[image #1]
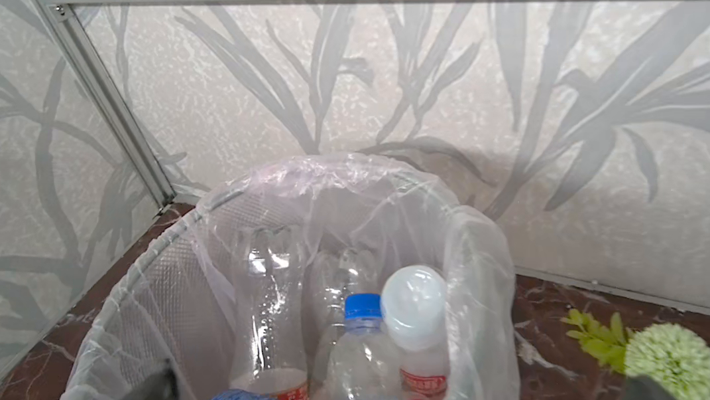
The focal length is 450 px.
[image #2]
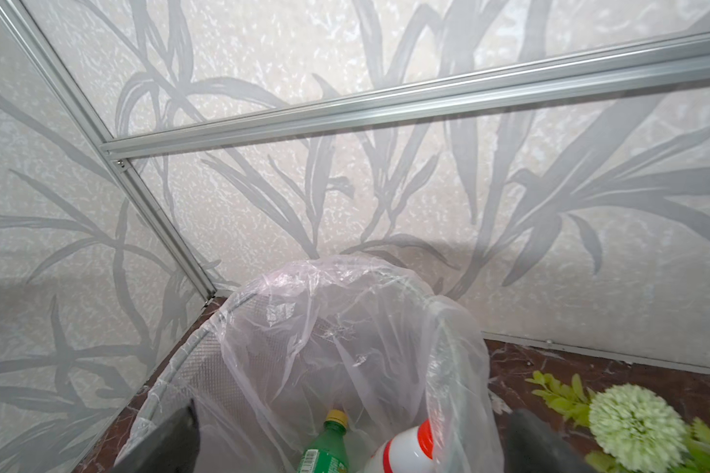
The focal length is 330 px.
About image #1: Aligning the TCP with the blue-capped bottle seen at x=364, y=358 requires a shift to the left.
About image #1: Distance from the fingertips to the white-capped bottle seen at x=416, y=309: 10 inches.
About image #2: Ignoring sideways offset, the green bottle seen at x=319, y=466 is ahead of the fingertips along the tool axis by 7 inches.
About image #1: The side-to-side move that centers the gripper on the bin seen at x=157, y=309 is 7 inches to the left.
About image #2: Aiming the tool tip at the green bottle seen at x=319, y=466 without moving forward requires 1 inch to the left and 12 inches down.
